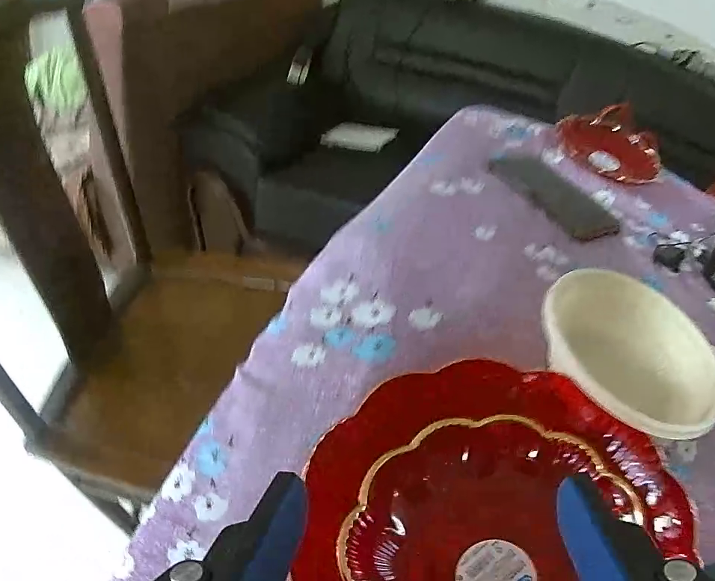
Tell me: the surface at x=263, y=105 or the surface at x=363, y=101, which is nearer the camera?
The surface at x=263, y=105.
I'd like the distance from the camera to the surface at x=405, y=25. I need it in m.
1.34 m.
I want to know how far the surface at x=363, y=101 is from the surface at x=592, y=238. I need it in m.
1.20 m.
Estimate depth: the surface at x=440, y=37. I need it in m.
1.33 m.
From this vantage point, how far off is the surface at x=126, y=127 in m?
1.02 m.
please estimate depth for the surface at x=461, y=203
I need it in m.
0.44 m.
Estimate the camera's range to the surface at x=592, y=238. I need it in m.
0.43 m.
